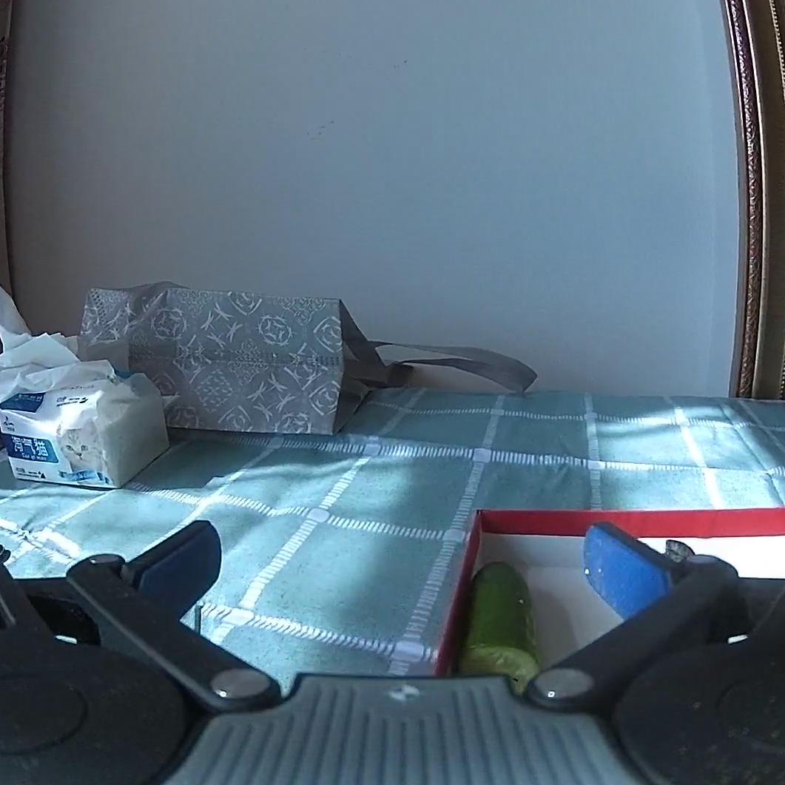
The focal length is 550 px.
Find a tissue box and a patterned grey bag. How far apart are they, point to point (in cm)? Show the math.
Tissue box: pixel (93, 433), depth ≈ 37.5 cm
Patterned grey bag: pixel (245, 364), depth ≈ 48.6 cm
Gap across the image ≈ 11.0 cm
Depth gap = 48.6 − 37.5 = 11.1 cm
Total distance = √(gap across the image² + depth gap²) = √(11.0² + 11.1²) = 15.6 cm
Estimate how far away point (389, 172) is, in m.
0.691
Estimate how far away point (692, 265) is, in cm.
60.1
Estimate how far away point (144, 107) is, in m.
0.751
